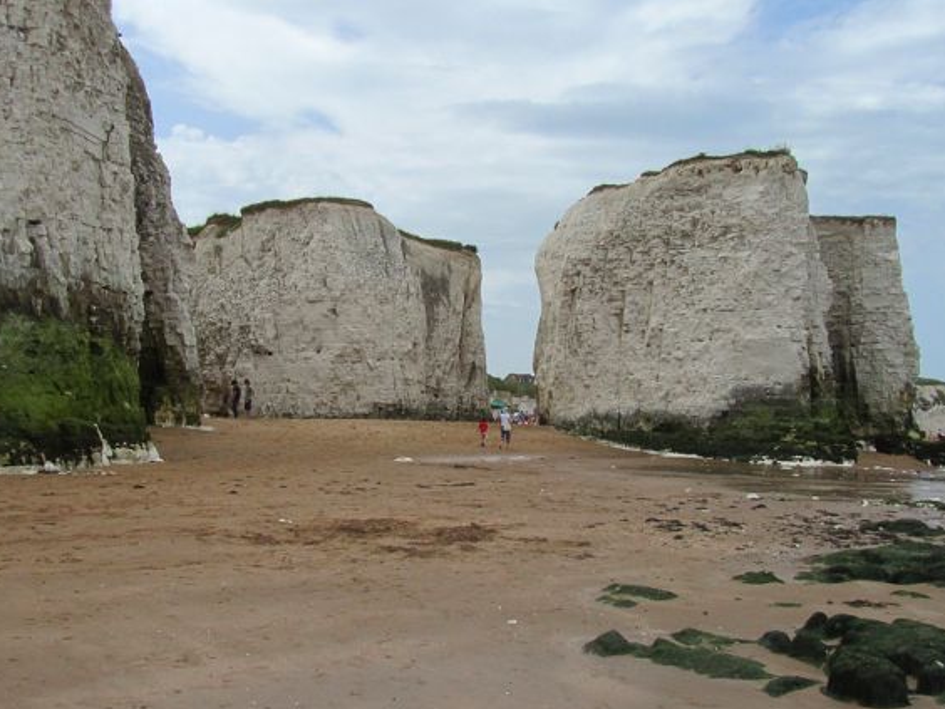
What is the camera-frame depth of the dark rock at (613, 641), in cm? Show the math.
Opposite edges: (583, 647), (636, 644)
Real size across the view ≈ 27.5 cm
Size in pixels = √((636 − 583)² + (647 − 644)²) = 53 px
Focal length ≈ 930 px
Depth = focal length × real size / size in pixels = 930 × 27.5 / 53 = 482.5 cm
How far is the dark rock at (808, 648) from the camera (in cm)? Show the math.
Opposite edges: (791, 643), (829, 653)
Real size across the view ≈ 20.0 cm
Size in pixels = √((829 − 791)² + (653 − 643)²) = 39 px
Depth = focal length × real size / size in pixels = 930 × 20.0 / 39 = 476.9 cm
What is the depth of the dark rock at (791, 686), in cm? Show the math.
Opposite edges: (763, 691), (814, 679)
Real size across the view ≈ 23.8 cm
Size in pixels = √((814 − 763)² + (691 − 679)²) = 52 px
Depth = focal length × real size / size in pixels = 930 × 23.8 / 52 = 425.7 cm
